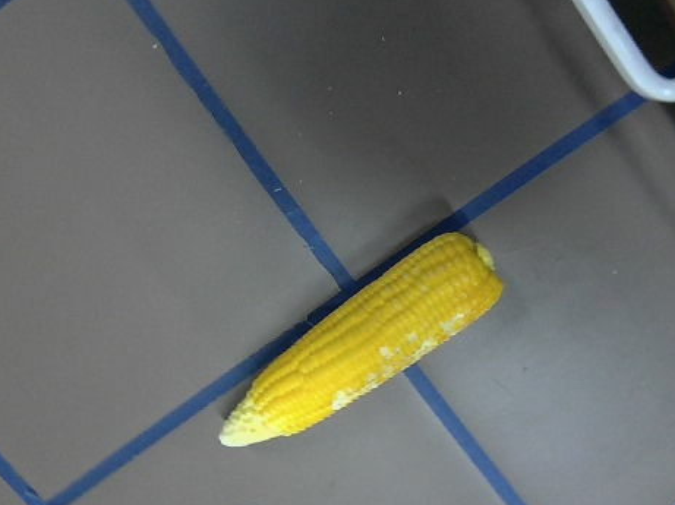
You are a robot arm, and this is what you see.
**Question:** How wide do my fingers need to spread to hold the corn?
**Answer:** Roughly 0.046 m

**Question:** Let me know the length of the corn.
**Answer:** Roughly 0.185 m

**Question:** I want to know how far the corn is from the camera.
**Answer:** Roughly 0.351 m

